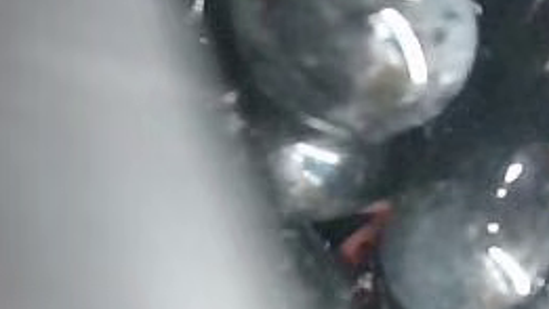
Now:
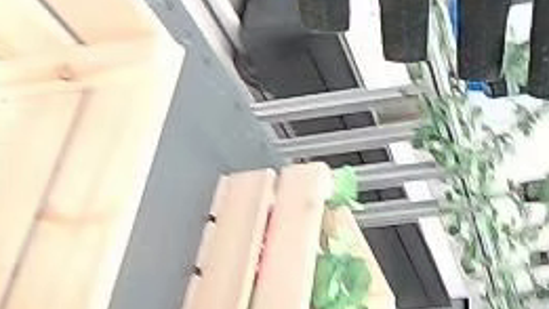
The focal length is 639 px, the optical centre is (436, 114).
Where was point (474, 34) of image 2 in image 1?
moved
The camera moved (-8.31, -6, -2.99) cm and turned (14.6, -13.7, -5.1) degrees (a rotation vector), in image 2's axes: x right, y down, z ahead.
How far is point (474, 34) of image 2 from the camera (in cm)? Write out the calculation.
Match in image 1: it moved, so can't triangulate
Depth ≈ 15.5 cm
